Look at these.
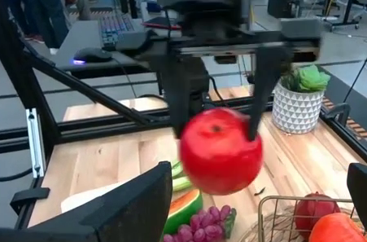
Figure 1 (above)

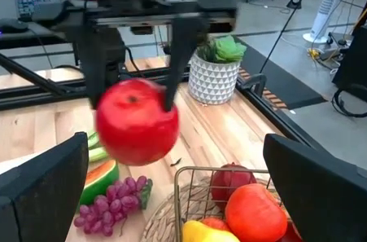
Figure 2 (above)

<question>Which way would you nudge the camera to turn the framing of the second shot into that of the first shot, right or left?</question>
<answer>left</answer>
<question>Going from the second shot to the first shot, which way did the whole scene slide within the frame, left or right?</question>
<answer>right</answer>
